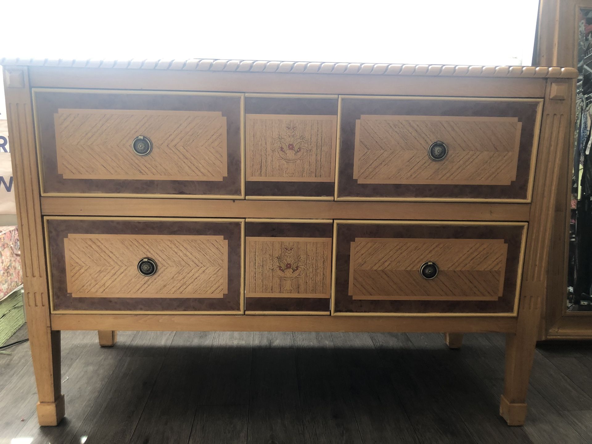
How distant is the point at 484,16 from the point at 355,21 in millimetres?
498

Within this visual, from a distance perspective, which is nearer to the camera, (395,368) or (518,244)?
(518,244)

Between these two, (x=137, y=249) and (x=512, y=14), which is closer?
(x=137, y=249)

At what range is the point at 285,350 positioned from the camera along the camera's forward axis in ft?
4.83

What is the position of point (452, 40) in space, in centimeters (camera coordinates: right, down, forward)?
(61, -71, 153)

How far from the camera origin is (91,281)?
39.5 inches

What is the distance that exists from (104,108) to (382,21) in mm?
1109

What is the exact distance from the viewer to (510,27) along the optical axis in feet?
4.91

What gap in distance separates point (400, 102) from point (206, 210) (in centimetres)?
55

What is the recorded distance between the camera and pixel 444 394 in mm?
1226

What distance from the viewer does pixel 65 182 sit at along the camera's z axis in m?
0.96

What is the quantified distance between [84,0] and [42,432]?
148cm

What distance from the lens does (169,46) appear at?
4.94ft

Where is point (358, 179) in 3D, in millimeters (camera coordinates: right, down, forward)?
(158, -107, 984)

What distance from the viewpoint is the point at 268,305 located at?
103cm

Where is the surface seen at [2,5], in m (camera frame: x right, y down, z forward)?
(-1.13, -0.84, 1.50)

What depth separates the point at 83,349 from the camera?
1438 millimetres

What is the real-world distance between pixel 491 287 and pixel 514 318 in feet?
0.37

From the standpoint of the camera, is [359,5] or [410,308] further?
[359,5]

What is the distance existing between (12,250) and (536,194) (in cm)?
190

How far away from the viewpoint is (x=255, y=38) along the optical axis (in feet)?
4.95
